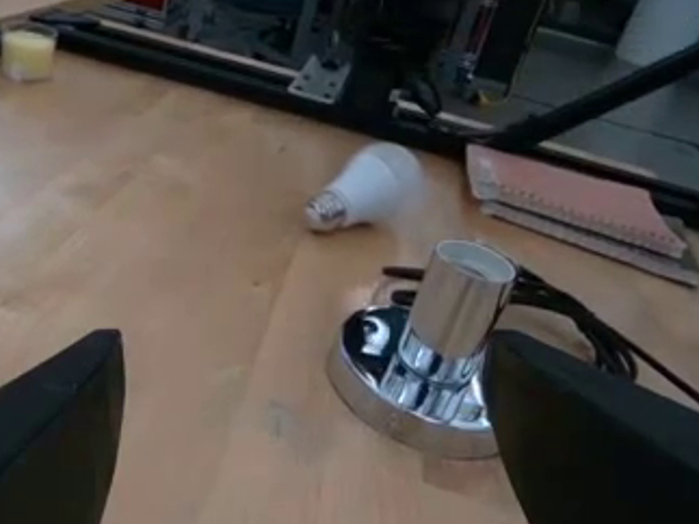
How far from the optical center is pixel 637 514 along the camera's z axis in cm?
7.8

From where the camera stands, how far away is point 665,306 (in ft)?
1.886

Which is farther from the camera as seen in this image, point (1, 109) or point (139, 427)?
point (1, 109)

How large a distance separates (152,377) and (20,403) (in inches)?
10.42

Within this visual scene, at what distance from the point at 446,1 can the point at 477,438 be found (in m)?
0.451

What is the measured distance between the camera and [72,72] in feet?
2.205

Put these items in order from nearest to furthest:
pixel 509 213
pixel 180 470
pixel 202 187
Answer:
pixel 180 470 < pixel 202 187 < pixel 509 213

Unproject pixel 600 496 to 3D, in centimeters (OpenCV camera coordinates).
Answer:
(2.7, 2.6, 8.4)

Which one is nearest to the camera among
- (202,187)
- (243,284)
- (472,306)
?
(472,306)

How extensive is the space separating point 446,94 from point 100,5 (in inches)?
20.74

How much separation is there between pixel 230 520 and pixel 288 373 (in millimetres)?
103

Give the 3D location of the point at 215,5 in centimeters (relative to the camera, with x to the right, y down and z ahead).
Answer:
(-65.7, -125.7, 333.1)

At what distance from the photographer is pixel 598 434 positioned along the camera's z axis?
0.084m

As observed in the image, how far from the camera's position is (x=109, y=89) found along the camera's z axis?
0.656 m

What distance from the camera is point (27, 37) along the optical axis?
601mm

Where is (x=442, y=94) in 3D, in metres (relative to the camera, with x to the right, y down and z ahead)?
(0.098, -0.183, 0.779)

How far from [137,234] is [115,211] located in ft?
0.112

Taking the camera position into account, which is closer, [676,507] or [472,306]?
[676,507]

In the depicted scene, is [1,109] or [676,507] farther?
[1,109]

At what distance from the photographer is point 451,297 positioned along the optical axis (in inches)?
13.44

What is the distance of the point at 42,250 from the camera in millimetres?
392

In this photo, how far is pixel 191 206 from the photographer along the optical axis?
1.615ft

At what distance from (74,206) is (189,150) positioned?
0.155 meters
